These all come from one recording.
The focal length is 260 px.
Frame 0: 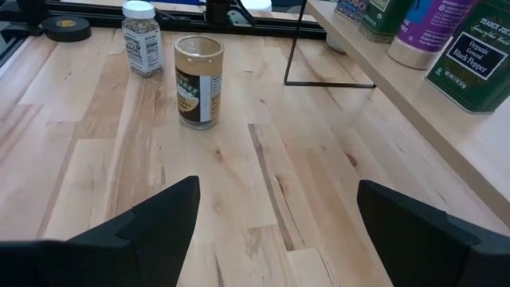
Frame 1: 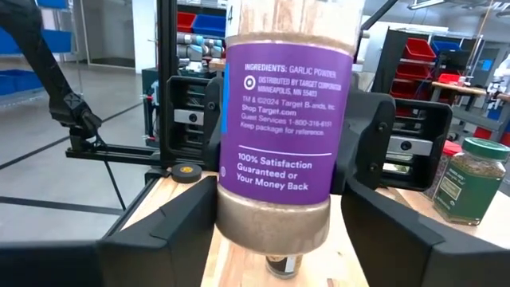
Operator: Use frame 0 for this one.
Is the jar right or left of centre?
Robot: left
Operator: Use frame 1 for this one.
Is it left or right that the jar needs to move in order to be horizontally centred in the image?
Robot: left
